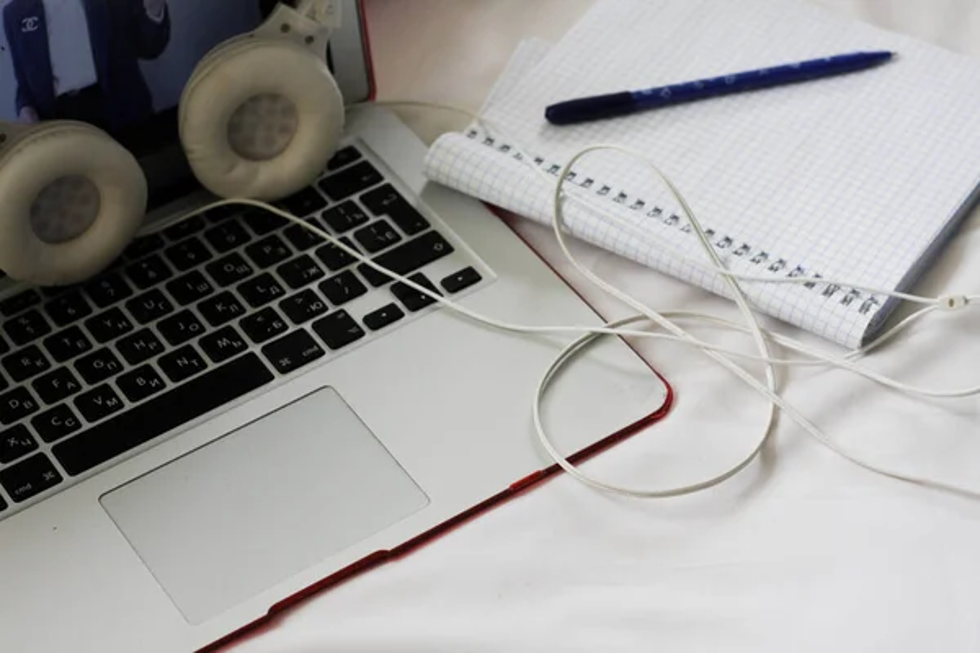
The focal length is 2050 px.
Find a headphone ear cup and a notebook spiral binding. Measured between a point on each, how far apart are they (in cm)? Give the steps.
Headphone ear cup: at (260, 119), depth ≈ 82.2 cm
Notebook spiral binding: at (681, 226), depth ≈ 81.1 cm
Offset in the image plane ≈ 17.3 cm
Depth offset = 82.2 - 81.1 = 1.1 cm
Straight-line distance = √(offset in the image plane² + depth offset²) = √(17.3² + 1.1²) = 17.3 cm
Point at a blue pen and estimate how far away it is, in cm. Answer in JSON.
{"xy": [708, 87], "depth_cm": 86.4}
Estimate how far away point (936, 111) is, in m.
0.851
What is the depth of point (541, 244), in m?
0.833
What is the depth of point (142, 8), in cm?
80.9
